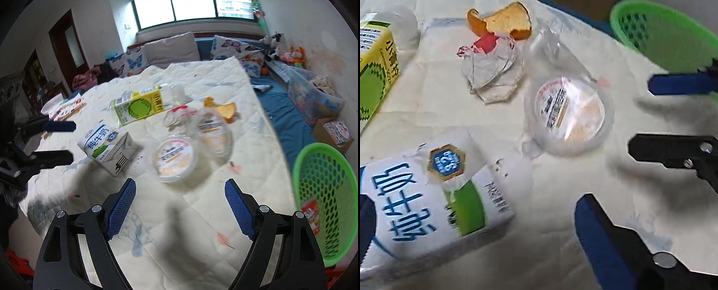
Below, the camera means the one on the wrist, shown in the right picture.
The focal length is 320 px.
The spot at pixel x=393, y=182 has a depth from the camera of 16.2 cm.
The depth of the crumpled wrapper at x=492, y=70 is 23.9 cm.
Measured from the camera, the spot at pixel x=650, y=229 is 22.3 cm away.
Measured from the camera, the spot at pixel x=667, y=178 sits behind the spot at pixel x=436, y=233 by 10.2 cm.
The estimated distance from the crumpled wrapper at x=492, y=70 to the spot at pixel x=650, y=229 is 17.3 cm.
